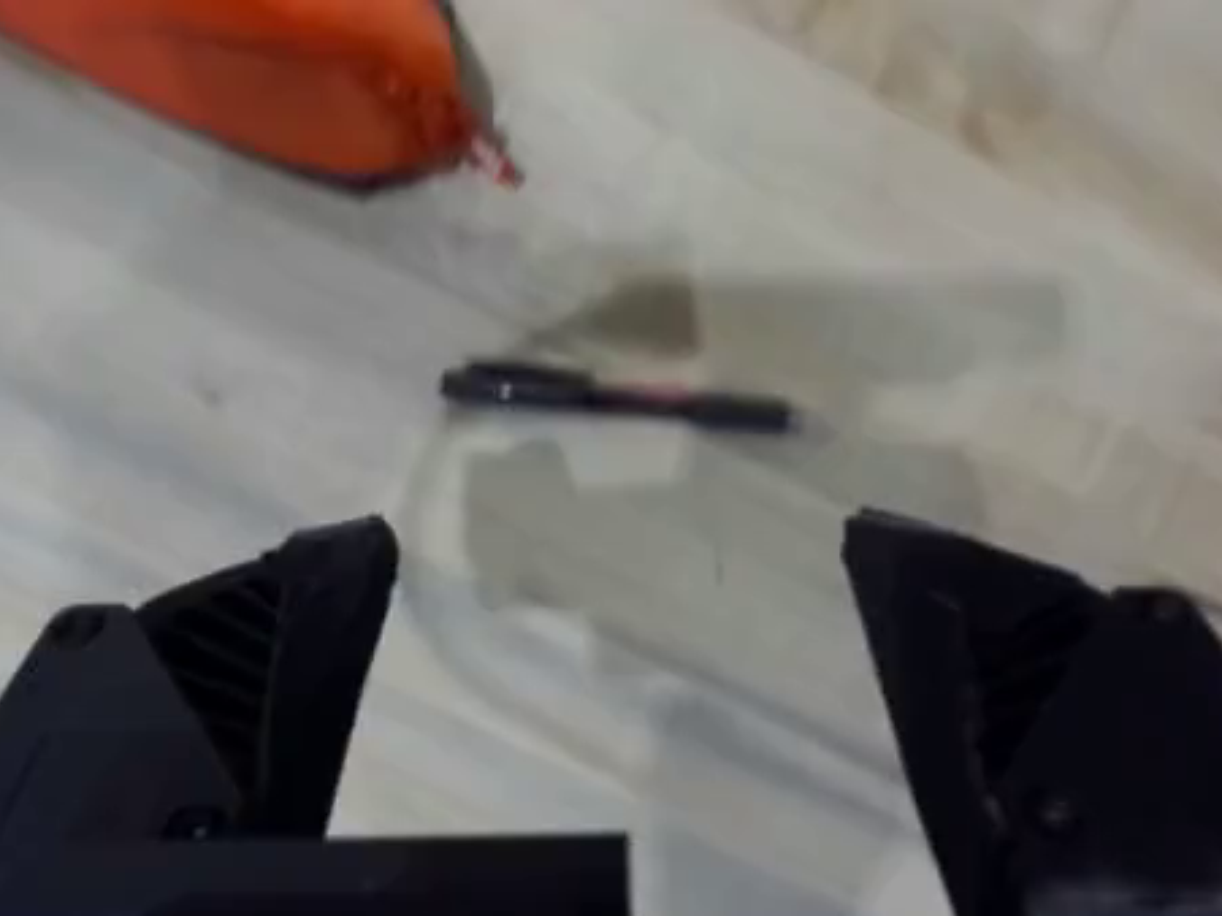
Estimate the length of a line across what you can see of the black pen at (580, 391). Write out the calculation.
Physical size ≈ 12.8 cm
Endpoints: (442, 378), (796, 412)
Apparent size = √((796 - 442)² + (412 - 378)²) = 356 px
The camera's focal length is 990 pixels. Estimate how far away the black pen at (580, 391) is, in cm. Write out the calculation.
Depth = focal length × physical size / apparent size = 990 × 12.8 / 356 = 35.6 cm
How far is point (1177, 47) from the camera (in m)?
0.349
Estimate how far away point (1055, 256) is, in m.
0.360
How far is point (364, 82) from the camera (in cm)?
29.0
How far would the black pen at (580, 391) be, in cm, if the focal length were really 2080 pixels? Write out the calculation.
Depth = focal length × physical size / apparent size = 2080 × 12.8 / 356 = 74.8 cm
